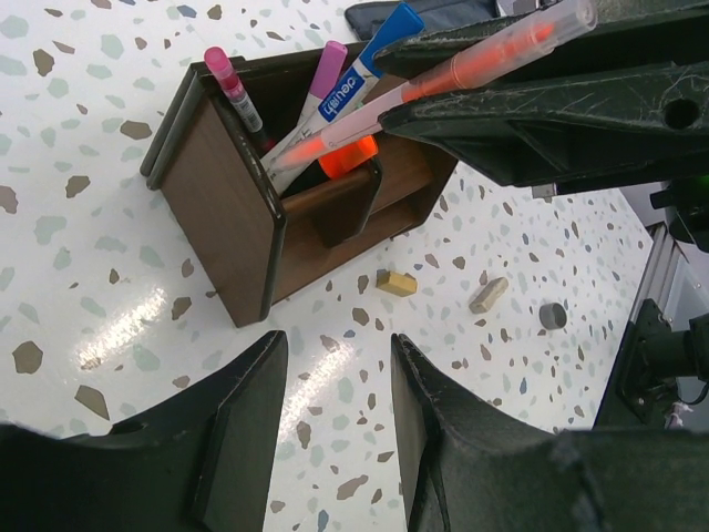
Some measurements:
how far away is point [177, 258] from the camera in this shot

31.6 cm

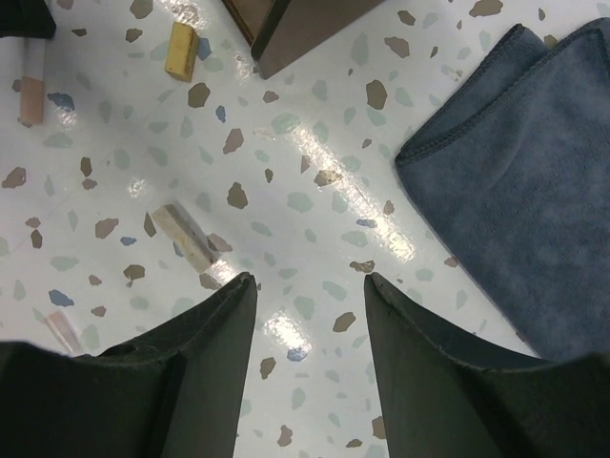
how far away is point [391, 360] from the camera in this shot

9.9 cm

